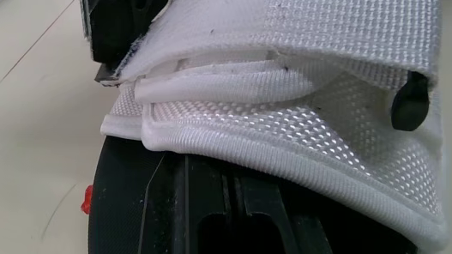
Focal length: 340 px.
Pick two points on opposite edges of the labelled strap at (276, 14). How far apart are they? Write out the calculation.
True span ≈ 6.3 cm
Edges: (165, 12), (440, 17)
Span in pixels = √((440 − 165)² + (17 − 12)²) = 275 px
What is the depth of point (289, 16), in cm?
6.3
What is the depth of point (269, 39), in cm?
6.2
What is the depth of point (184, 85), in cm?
6.9
